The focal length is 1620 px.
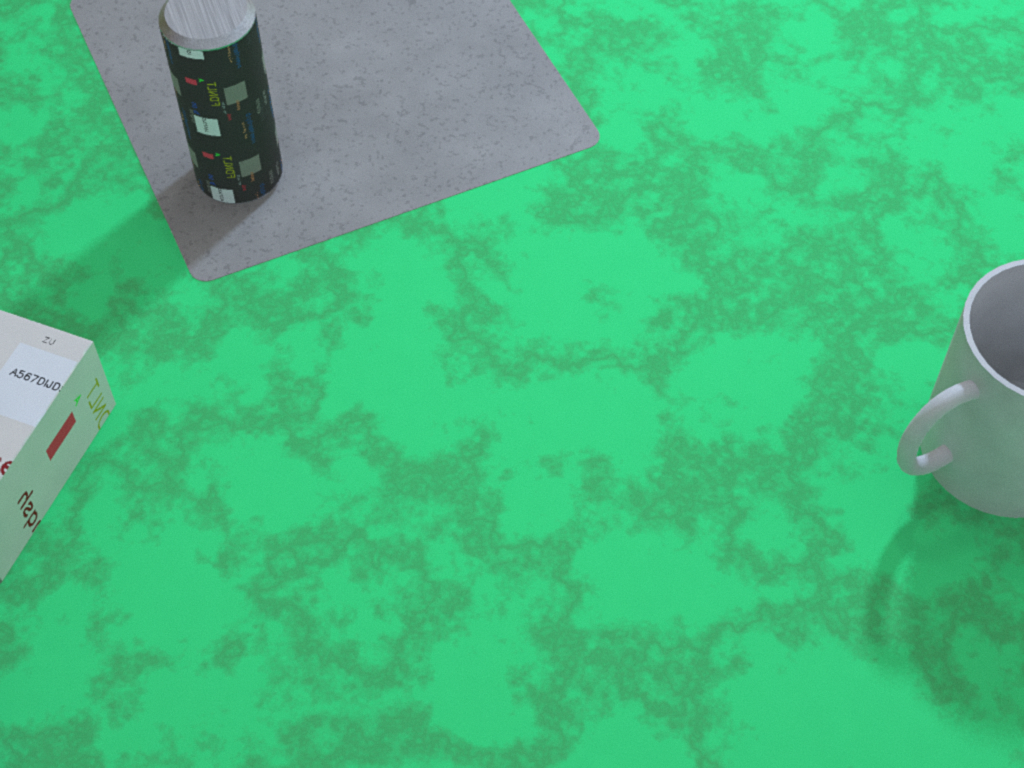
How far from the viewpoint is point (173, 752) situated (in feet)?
2.572

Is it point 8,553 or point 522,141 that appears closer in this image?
point 8,553

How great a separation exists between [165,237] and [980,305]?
470 millimetres

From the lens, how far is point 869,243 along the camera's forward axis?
3.162ft

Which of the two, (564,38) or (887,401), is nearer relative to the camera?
(887,401)

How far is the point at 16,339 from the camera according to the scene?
0.850m

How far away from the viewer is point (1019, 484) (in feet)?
2.724

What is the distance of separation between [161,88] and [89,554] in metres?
0.337

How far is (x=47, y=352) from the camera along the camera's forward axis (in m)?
0.845

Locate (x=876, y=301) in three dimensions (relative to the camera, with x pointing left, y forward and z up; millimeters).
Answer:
(-211, 939, 48)

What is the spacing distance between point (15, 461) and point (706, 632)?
1.173ft

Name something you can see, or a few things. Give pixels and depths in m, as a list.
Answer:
- can [223,96]: 0.902 m

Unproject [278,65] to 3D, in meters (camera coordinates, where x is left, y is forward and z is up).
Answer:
(0.151, 1.048, 0.206)

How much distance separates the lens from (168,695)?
31.53 inches

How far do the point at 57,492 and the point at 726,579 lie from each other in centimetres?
35.7

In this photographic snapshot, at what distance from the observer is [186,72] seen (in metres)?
0.890

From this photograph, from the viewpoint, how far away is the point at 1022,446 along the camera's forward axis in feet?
2.637

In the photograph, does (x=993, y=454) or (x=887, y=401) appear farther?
(x=887, y=401)
